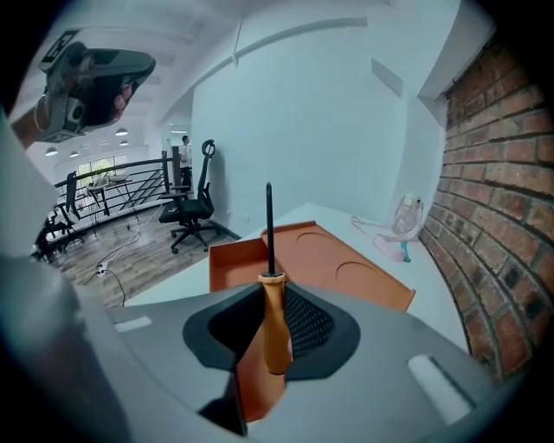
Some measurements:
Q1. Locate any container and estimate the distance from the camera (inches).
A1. column 322, row 260, 7.8 inches

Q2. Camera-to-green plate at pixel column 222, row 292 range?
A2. Not found

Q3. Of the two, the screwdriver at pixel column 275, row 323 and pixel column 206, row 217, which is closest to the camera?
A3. The screwdriver at pixel column 275, row 323

